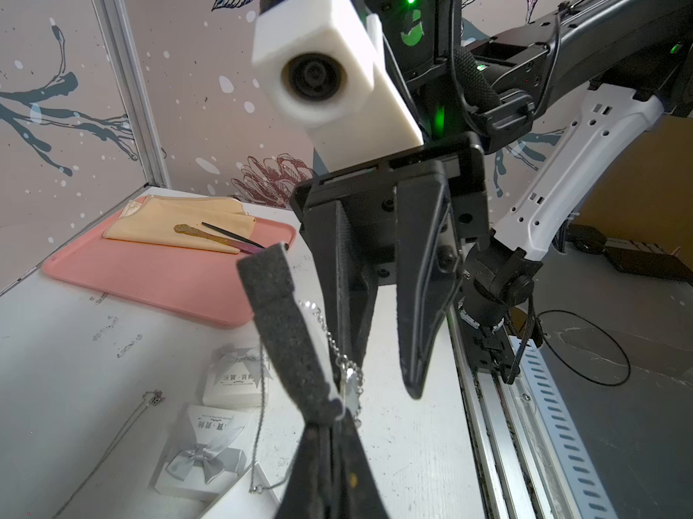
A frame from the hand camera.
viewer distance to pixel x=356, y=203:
14.6 cm
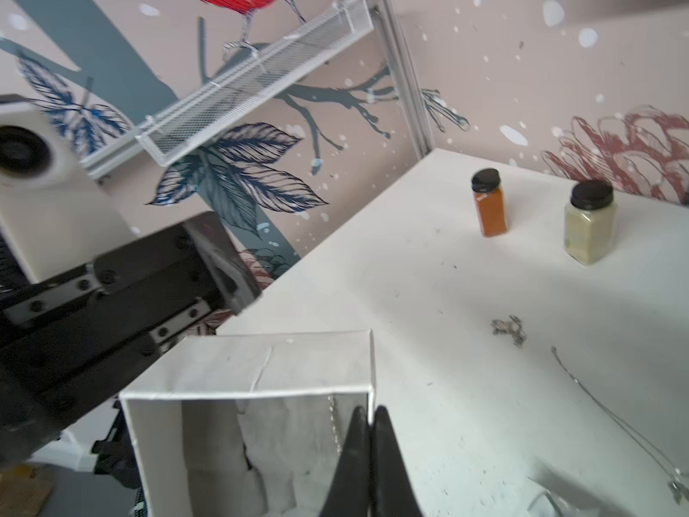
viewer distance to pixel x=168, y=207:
62.1 cm
